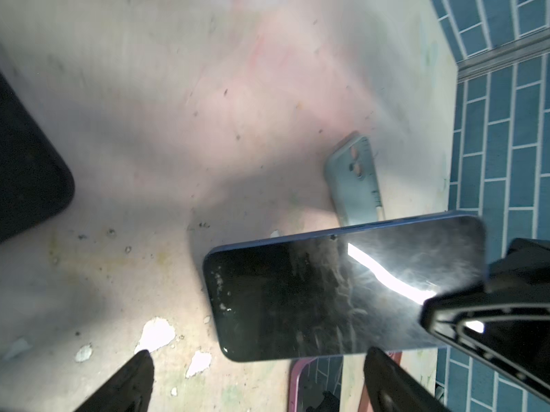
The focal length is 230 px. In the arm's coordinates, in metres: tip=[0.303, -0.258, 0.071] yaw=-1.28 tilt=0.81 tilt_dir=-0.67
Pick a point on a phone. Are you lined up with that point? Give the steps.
Phone: at (326, 292)
Spot straight below the gripper: (189, 313)
Gap right in the image ≈ 0.045 m
Gap up in the image ≈ 0.017 m
Image right, in the arm's axes = (cos(yaw), sin(yaw)) = (cos(-1.28), sin(-1.28)) = (0.287, -0.958)
Image up, in the arm's axes = (-sin(yaw), cos(yaw)) = (0.958, 0.287)
Move = gap right × image right + gap up × image up = 0.045 × (0.287, -0.958) + 0.017 × (0.958, 0.287) = (0.029, -0.038) m
Goal = tip + move = (0.303, -0.258) + (0.029, -0.038) = (0.332, -0.296) m
Length of the move = √(0.029² + (-0.038)²) = 0.048 m
Lined up (within 0.02 m)? 0.048 ≥ 0.02, so no
